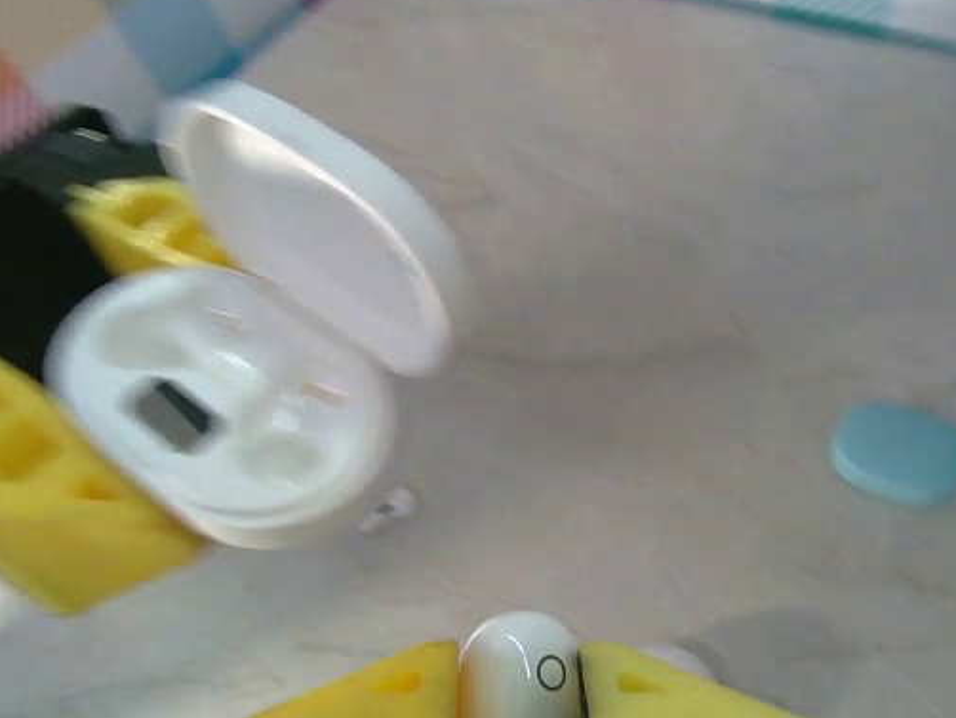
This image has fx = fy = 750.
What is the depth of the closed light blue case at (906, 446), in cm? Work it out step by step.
Actual size: about 4.7 cm
Endpoints: (886, 499), (922, 407)
Size in pixels = sqrt((922 - 886)^2 + (499 - 407)^2) = 99 px
Distance from the camera = focal length * actual size / size in pixels = 750 * 4.7 / 99 = 35.6 cm
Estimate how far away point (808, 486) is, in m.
0.367
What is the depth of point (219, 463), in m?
0.120
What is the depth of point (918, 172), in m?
0.453
